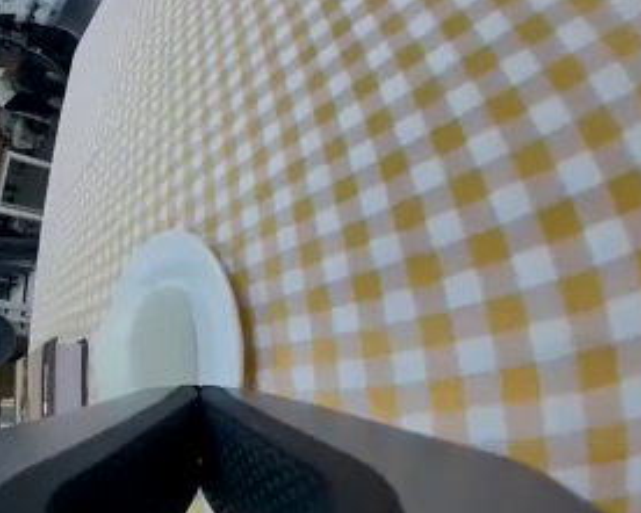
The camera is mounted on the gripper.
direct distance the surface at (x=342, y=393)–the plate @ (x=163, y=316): 133 mm
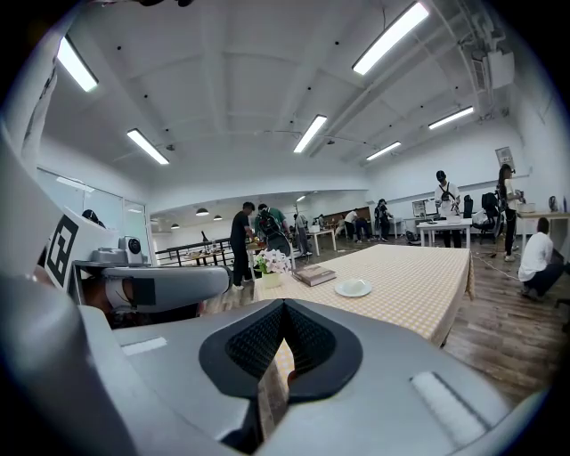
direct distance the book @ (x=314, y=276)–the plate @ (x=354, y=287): 202 mm
